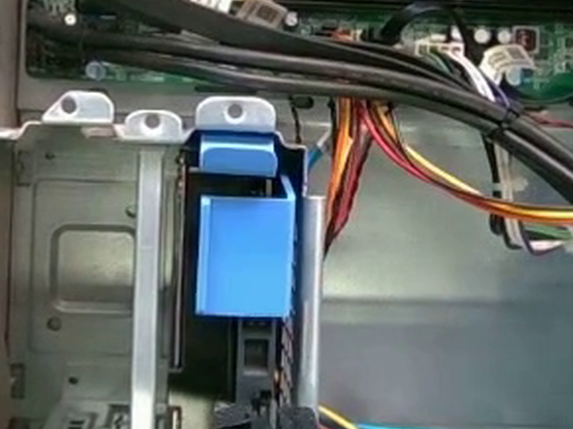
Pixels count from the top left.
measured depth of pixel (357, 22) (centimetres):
30.5
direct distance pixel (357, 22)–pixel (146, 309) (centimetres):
17.3
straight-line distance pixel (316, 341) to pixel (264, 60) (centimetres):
9.3
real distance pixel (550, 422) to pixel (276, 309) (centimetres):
22.4
